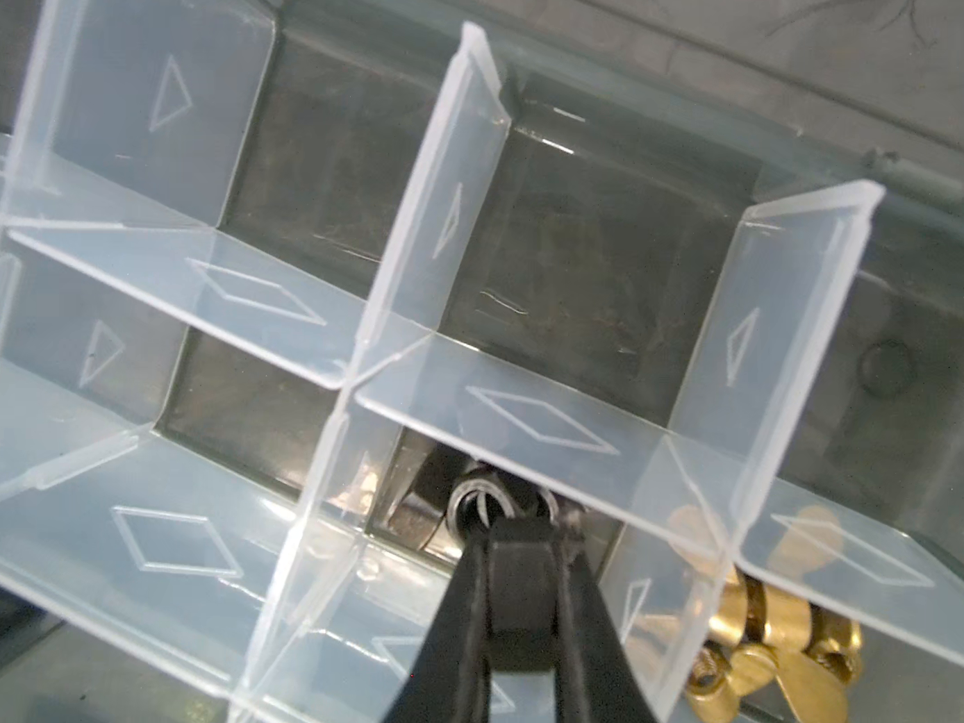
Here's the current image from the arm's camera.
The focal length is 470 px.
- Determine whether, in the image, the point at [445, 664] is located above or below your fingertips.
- below
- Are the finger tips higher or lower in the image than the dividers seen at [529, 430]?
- lower
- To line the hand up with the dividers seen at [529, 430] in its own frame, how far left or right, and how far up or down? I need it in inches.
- right 0.1in; up 0.8in
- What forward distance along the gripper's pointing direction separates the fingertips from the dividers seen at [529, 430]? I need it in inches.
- 0.6in
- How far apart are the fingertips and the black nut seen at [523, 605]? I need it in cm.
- 1.5cm
